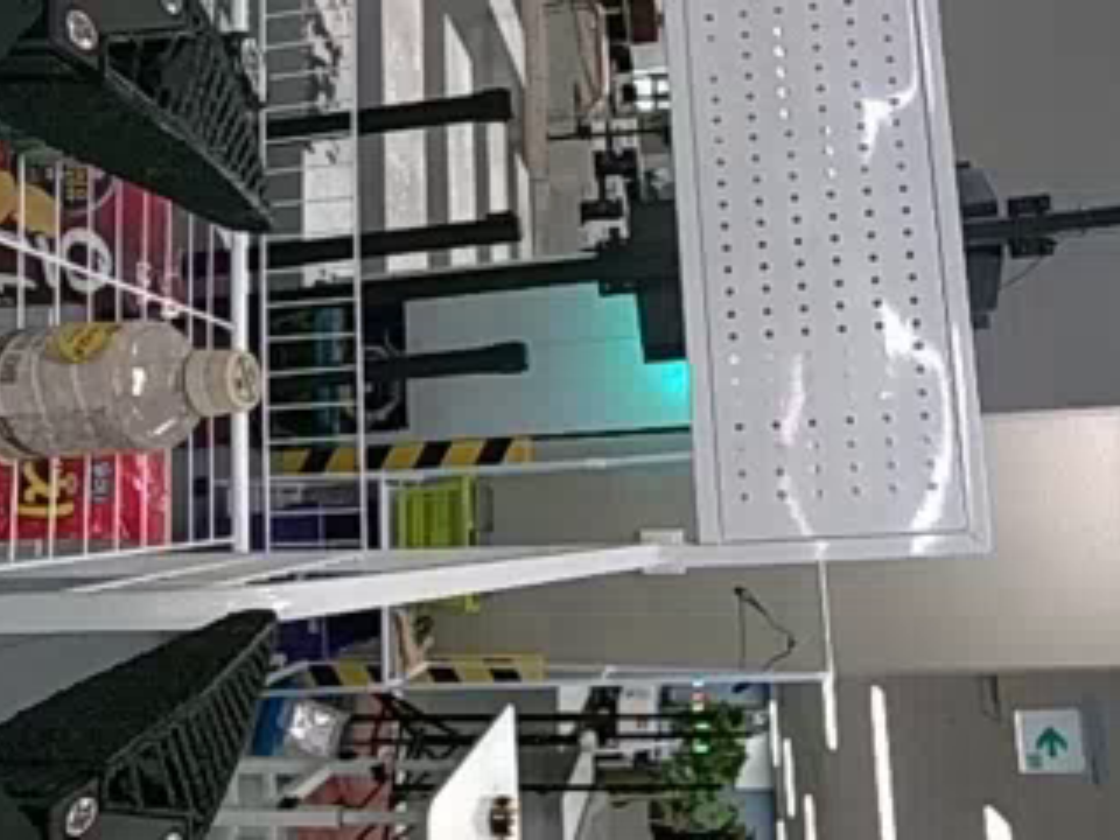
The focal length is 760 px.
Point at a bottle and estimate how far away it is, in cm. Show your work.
Location: (82, 390)
Edges: (99, 322), (108, 452)
Size in pixels = √((108 - 99)² + (452 - 322)²) = 130 px
Actual size ≈ 5.9 cm
Distance = focal length · actual size / size in pixels = 760 · 5.9 / 130 = 34.5 cm
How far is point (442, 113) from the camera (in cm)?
182.1
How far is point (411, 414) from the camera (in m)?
2.351
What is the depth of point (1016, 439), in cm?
203.4
